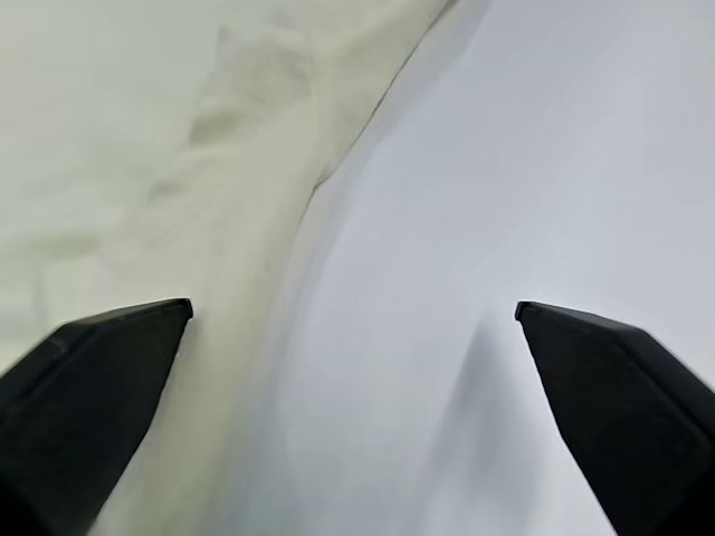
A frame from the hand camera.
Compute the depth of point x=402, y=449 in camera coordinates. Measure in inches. 5 inches.
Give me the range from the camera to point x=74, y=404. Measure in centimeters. 6 centimeters.
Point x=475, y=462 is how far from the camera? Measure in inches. 5 inches.
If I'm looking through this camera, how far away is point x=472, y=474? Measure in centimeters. 11 centimeters.
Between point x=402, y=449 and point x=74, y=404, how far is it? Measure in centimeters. 9 centimeters.
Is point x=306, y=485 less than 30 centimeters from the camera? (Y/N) Y.
